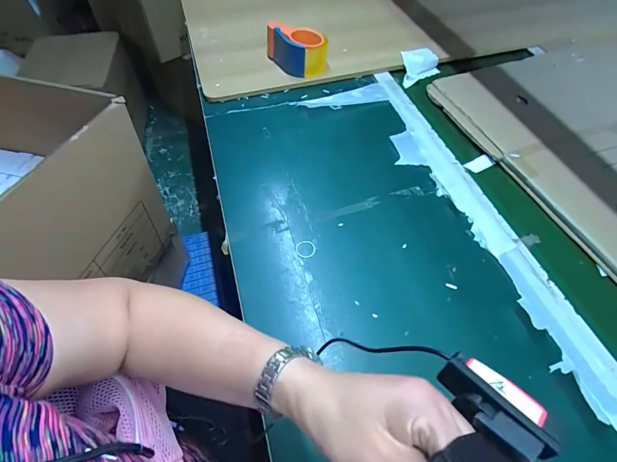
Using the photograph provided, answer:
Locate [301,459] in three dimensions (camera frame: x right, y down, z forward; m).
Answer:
(-0.008, 0.256, 0.383)

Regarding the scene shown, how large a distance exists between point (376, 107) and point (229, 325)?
62.2cm

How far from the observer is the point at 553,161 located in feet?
2.069

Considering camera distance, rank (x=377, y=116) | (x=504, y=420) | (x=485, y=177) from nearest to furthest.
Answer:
(x=504, y=420) → (x=485, y=177) → (x=377, y=116)

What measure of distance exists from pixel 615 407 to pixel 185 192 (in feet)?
5.161

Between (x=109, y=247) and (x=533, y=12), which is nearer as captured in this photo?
(x=109, y=247)

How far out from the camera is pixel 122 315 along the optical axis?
0.954ft

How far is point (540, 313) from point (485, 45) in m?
0.757

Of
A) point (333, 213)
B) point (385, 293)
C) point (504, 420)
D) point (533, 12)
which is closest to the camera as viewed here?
point (504, 420)

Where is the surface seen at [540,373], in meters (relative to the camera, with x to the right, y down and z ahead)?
(0.293, 0.181, 0.433)

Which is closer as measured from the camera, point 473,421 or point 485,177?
point 473,421

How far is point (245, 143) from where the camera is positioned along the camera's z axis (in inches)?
27.35

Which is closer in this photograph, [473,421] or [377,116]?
[473,421]

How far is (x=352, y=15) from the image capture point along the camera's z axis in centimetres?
93.8

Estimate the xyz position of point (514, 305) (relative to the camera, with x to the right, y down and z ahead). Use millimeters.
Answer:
(290, 104, 481)

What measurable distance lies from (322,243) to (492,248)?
10.46 inches

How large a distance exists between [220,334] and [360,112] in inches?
23.90

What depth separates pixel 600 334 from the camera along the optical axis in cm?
46.4

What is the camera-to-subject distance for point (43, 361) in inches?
8.50

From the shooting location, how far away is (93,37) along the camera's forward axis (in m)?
1.788

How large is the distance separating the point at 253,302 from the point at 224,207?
18.2 cm

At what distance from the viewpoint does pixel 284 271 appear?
0.512 metres

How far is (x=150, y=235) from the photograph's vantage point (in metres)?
0.724
